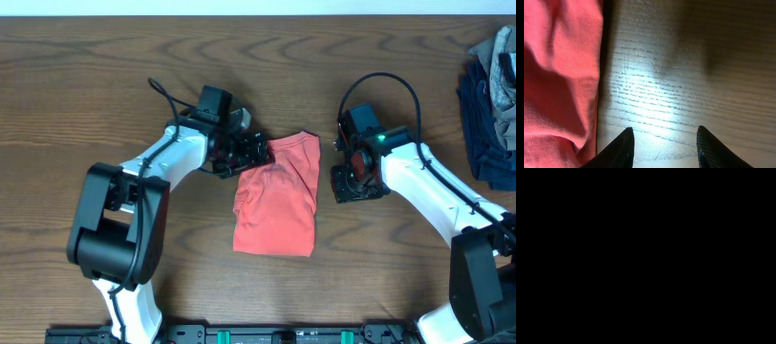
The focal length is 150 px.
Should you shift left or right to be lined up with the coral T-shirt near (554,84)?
left

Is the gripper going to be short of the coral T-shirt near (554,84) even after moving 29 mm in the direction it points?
Yes.

